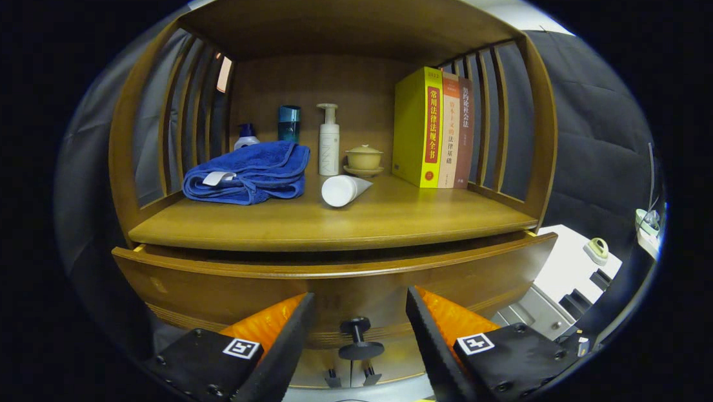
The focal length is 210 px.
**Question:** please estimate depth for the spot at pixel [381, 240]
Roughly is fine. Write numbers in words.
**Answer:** Nineteen centimetres

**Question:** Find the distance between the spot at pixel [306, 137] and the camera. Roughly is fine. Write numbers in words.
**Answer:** Forty-nine centimetres

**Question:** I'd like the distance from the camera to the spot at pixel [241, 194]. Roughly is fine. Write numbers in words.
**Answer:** Twenty-six centimetres

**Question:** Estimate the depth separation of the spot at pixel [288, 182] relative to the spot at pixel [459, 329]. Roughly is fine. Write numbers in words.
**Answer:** Twenty centimetres

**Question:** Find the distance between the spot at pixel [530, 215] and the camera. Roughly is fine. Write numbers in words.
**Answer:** Twenty-five centimetres

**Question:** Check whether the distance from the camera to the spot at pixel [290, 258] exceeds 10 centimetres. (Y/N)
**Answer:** Y

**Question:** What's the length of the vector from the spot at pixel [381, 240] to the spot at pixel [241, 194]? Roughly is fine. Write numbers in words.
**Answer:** Twenty centimetres

